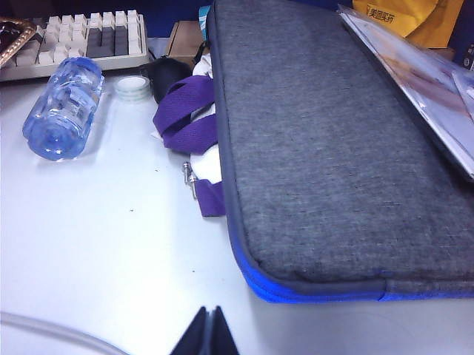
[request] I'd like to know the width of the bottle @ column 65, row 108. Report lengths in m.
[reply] Approx. 0.058 meters.
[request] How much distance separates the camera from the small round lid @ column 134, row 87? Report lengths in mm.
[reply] Approx. 442 millimeters.
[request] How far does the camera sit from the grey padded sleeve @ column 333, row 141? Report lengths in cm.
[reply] Approx. 25.3 centimeters.
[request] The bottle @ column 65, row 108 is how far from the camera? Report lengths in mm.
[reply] Approx. 330 millimeters.
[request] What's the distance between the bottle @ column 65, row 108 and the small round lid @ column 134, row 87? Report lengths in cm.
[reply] Approx. 12.7 centimeters.
